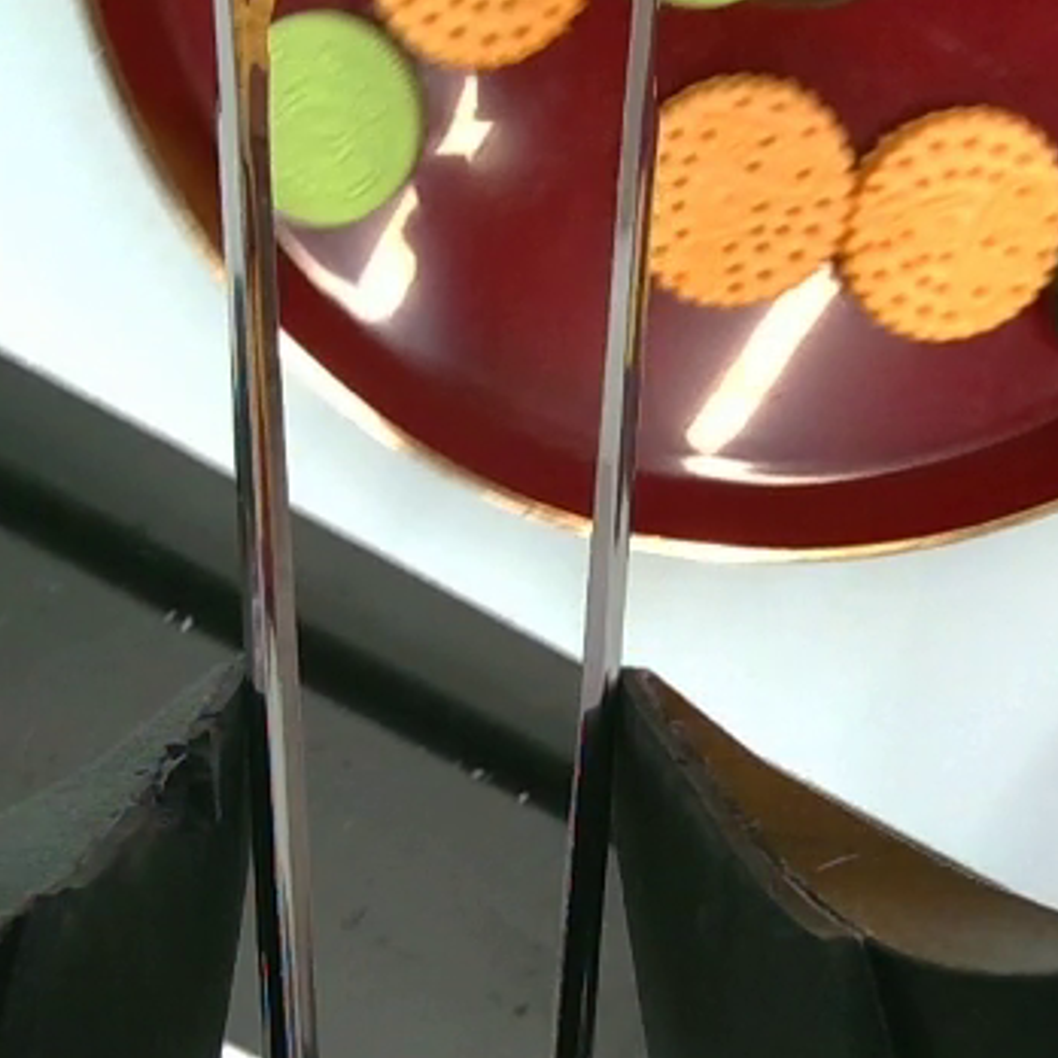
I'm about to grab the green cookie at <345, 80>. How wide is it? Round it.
A grasp on the green cookie at <345, 80> requires a jaw opening of about 3 cm.
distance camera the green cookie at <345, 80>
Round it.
Looking through the camera, the green cookie at <345, 80> is about 25 cm away.
